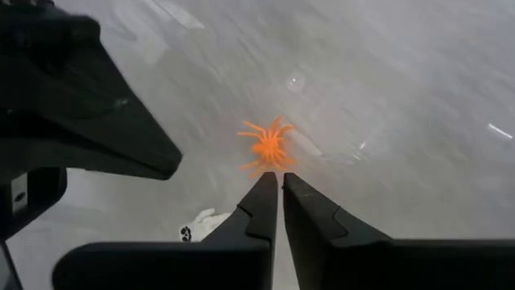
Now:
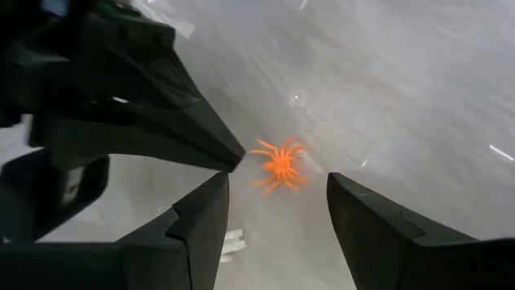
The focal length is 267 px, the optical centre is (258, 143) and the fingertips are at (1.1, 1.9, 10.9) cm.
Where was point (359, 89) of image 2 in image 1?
[351, 68]
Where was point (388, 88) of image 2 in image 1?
[383, 66]
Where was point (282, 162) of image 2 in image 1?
[270, 144]
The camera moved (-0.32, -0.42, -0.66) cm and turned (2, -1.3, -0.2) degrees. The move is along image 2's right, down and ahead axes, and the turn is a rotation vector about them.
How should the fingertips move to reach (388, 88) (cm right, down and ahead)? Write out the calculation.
Same point in image 1: (383, 66)
Lens distortion: small
Corrected for the turn = (383, 66) rotated by (-2, 1.3, 0.2) degrees = (389, 76)
Parallax in y = 76 - 88 = -12 px
Pixels from centre = 76 - 143 = -67 px
Depth = (focal length · move down - pixels from centre · move ahead) / parallax = (267 · (-0.42) - (-67) · (-0.66)) / (-12) = (-112.14 - 44.22) / (-12) = -156.36 / (-12) = 13.0 cm
Right of the camera = (x - centre x) · depth / focal length = (388 - 258) · 13.0 / 267 = 6.3 cm
Down from the camera = (y - centre y) · depth / focal length = (88 - 143) · 13.0 / 267 = -2.7 cm
Offset = (right, down, depth) - fingertips = (6.3, -2.7, 13.0) - (1.1, 1.9, 10.9) = (5.2, -4.6, 2.1) cm
Between the fingers? no
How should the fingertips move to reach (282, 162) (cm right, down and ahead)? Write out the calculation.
Same point in image 1: (270, 144)
Lens distortion: small
Corrected for the turn = (270, 144) rotated by (-2, 1.3, 0.2) degrees = (276, 153)
Parallax in y = 153 - 162 = -9 px, too small to triangulate
Depth ≈ 14.5 cm
Right of the camera = (x - centre x) · depth / focal length = (282 - 258) · 14.5 / 267 = 1.3 cm
Down from the camera = (y - centre y) · depth / focal length = (162 - 143) · 14.5 / 267 = 1.0 cm
Offset = (right, down, depth) - fingertips = (1.3, 1.0, 14.5) - (1.1, 1.9, 10.9) = (0.2, -0.9, 3.6) cm
Between the fingers? no
